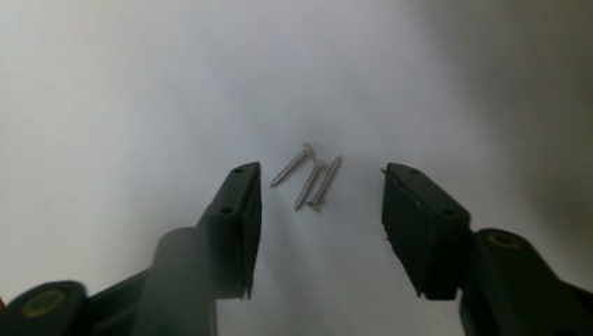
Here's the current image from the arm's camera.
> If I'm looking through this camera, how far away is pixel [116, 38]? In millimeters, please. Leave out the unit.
137
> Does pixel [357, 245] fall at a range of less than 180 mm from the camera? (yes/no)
yes
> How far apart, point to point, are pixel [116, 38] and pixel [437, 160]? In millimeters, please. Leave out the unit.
150
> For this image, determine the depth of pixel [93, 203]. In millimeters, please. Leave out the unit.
149
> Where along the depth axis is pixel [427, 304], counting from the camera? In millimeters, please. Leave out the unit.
130
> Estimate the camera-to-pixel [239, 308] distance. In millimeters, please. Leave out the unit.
144
